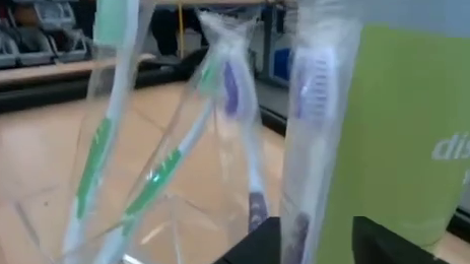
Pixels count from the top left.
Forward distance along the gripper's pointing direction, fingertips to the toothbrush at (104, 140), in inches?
2.6in.
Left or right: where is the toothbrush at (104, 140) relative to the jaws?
Left.
